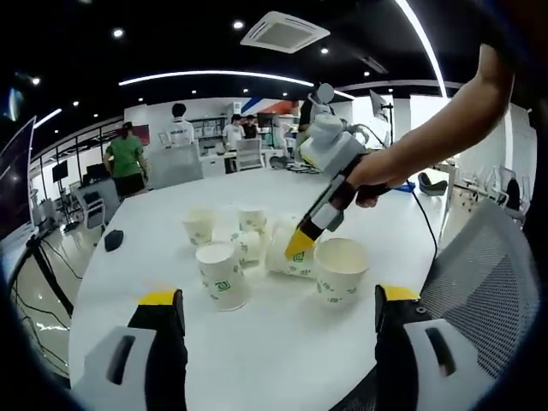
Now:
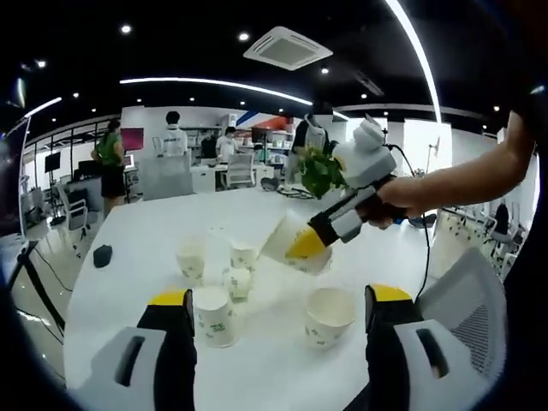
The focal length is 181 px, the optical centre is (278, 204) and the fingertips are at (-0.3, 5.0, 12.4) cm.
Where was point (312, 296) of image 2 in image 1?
[320, 245]
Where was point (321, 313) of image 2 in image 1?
[332, 262]
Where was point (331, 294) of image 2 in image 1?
[342, 243]
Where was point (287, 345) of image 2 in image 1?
[298, 305]
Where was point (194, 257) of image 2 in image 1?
[202, 222]
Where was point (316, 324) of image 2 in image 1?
[327, 275]
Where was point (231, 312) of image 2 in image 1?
[237, 267]
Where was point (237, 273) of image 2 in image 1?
[246, 238]
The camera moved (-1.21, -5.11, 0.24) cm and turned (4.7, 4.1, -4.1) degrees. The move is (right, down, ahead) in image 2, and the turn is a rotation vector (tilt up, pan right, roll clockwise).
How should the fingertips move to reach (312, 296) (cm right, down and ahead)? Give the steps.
Match in image 1: (320, 245)
Lens distortion: too large to triangulate
Estimated depth ≈ 21.8 cm
Right of the camera ≈ 4.5 cm
Down from the camera ≈ 12.4 cm
From the fingertips = (right, down, depth) - fingertips = (4.5, 12.4, 21.8) - (-0.3, 5.0, 12.4) = (4.8, 7.4, 9.4) cm
Would closing now pinch that exact spot? no
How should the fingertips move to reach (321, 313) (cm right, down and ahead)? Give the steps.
Match in image 1: (332, 262)
Lens distortion: too large to triangulate
Estimated depth ≈ 19.3 cm
Right of the camera ≈ 5.4 cm
Down from the camera ≈ 13.8 cm
From the fingertips = (right, down, depth) - fingertips = (5.4, 13.8, 19.3) - (-0.3, 5.0, 12.4) = (5.7, 8.8, 6.9) cm
Would closing now pinch that exact spot? no
